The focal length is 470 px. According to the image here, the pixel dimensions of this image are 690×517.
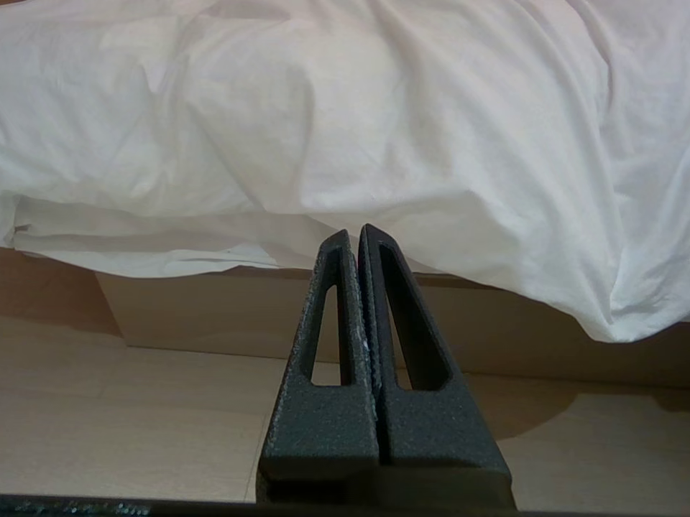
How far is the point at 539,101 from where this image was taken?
19.47 inches

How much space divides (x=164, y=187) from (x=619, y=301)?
51.7 cm

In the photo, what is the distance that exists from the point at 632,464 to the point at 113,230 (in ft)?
2.93

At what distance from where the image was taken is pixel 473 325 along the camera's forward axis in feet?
2.66

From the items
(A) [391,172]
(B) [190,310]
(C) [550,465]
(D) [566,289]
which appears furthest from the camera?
(B) [190,310]

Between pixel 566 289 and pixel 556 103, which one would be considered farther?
pixel 556 103

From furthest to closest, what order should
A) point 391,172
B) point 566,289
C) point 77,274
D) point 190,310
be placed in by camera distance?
point 77,274 → point 190,310 → point 391,172 → point 566,289

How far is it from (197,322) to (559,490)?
0.68 meters

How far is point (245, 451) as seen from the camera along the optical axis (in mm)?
786

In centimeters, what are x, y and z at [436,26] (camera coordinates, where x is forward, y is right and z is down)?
(57.6, 11.1, -28.3)

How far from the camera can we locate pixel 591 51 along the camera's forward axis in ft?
1.85

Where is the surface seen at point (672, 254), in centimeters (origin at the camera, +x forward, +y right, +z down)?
(46.9, 31.7, -0.4)

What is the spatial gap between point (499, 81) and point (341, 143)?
17.8 cm

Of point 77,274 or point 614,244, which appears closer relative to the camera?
point 614,244

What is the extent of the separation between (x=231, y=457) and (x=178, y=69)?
613 mm

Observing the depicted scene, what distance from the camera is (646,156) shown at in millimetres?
493

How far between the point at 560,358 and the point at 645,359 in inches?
5.44

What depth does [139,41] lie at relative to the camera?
56.5cm

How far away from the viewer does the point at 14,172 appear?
0.55 metres

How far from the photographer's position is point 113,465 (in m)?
0.77

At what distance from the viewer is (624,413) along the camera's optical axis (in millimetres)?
832

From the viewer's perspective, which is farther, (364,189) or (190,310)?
(190,310)

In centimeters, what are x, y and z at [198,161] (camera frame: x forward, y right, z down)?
(55.6, -17.8, -11.7)
